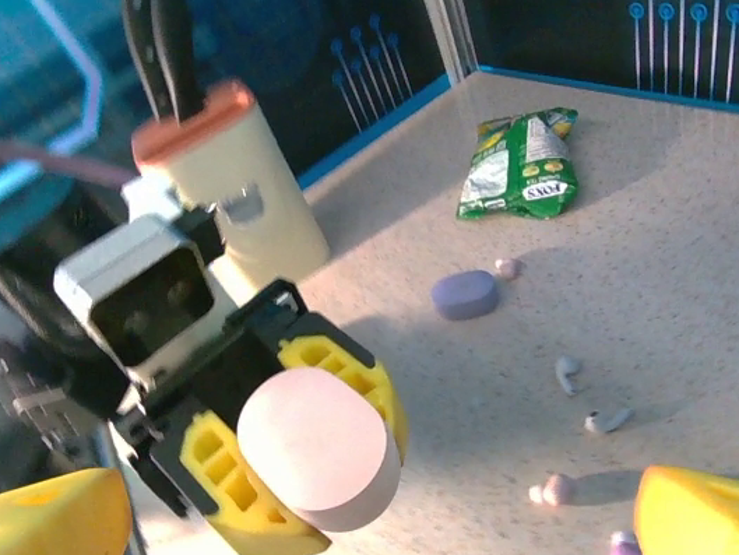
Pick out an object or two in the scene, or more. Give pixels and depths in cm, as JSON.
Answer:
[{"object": "case", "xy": [315, 450], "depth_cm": 16.8}]

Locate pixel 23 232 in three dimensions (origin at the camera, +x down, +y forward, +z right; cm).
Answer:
(-2.0, 24.0, -15.3)

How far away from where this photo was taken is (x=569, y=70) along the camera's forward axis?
0.764 metres

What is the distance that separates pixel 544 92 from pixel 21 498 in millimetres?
784

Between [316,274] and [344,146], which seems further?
[344,146]

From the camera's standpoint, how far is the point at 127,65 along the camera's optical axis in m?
0.676

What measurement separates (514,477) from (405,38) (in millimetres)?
713

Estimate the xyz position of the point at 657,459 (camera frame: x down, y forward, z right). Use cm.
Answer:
(11.9, 35.0, 18.8)

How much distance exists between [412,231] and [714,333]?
324 millimetres

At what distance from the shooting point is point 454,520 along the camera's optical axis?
14.59 inches

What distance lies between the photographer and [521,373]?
437mm

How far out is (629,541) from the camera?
313 mm

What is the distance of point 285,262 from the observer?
619 mm

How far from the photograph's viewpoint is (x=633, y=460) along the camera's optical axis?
1.166 feet

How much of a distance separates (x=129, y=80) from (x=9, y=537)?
2.370ft

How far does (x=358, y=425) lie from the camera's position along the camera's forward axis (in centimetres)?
17.0

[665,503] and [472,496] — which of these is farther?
[472,496]

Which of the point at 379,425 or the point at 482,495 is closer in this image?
the point at 379,425
